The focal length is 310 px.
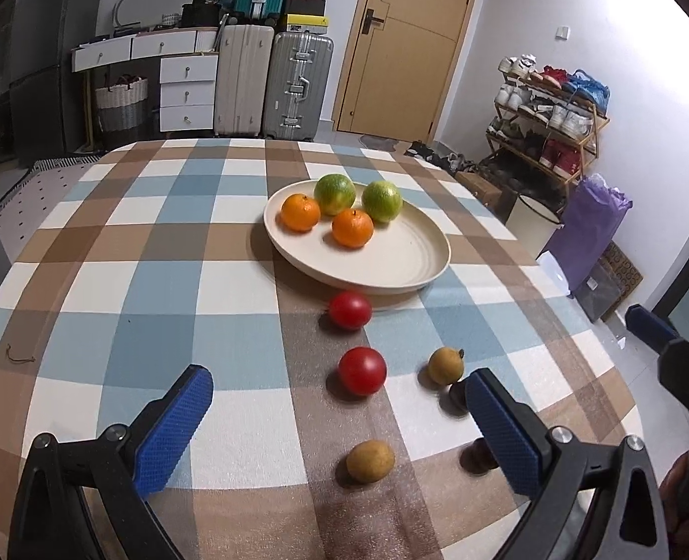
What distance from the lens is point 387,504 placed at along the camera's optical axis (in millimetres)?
172

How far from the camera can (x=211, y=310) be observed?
267 mm

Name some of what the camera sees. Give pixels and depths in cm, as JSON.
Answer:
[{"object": "yellow-brown fruit", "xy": [445, 365], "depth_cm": 24.6}, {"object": "table", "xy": [149, 286], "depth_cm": 26.7}, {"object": "cream plate", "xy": [396, 262], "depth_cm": 37.8}]

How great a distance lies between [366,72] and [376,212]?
260.4cm

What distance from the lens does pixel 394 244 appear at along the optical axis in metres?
0.41

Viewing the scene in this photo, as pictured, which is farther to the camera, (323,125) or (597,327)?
(323,125)

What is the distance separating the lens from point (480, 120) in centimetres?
231.5

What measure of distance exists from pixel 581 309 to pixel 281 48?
2520mm

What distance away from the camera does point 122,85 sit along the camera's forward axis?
132.3 centimetres

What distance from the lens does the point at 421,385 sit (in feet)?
0.84

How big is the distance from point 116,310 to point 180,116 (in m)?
2.09

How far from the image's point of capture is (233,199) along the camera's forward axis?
42.2cm

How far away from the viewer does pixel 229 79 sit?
5.316ft

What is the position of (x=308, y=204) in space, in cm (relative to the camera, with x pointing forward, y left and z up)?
(36.7, 4.4, 9.3)

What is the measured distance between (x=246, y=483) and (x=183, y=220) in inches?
12.85

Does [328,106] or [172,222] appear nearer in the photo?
[172,222]

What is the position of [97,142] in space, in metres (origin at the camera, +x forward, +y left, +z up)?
(1.594, 1.897, 1.062)

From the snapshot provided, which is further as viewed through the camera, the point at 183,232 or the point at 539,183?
the point at 539,183
